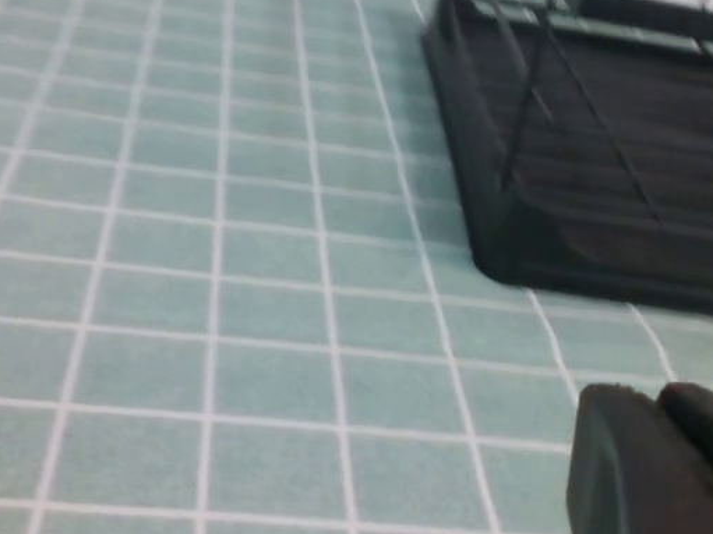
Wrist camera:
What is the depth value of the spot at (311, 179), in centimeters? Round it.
54
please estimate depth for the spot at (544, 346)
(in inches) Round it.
17
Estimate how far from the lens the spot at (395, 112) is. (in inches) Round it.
25
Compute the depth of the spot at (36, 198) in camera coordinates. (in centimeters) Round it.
48
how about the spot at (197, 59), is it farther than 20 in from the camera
Yes
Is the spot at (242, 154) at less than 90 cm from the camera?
Yes
